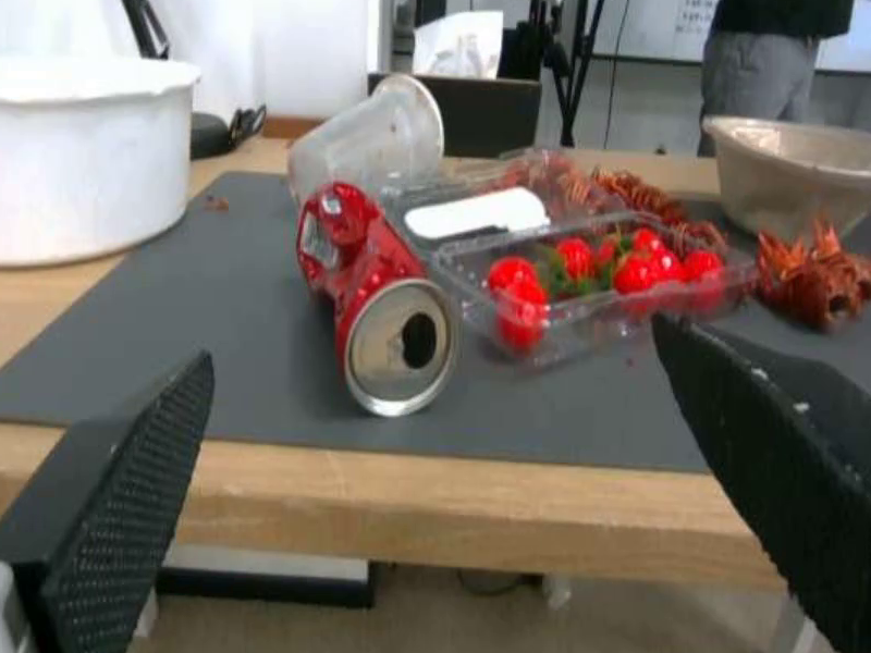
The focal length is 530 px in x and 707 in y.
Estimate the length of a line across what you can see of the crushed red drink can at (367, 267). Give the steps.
Physical size ≈ 13.2 cm
Edge pixels: (334, 183), (423, 406)
Size in pixels = √((423 - 334)² + (406 - 183)²) = 240 px
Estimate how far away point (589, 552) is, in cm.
20.5
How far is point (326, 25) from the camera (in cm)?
74.8
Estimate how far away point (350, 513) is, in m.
0.21
